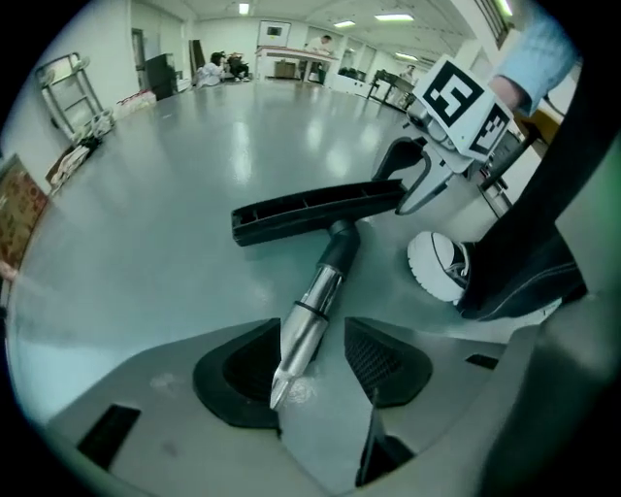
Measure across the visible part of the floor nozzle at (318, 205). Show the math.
Actual size ≈ 4.9 cm
Endpoints: (315, 190), (323, 229)
Size in pixels = √((323 - 315)² + (229 - 190)²) = 40 px
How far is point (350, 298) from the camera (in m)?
0.175
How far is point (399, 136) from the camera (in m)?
0.162
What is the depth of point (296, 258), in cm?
18.4
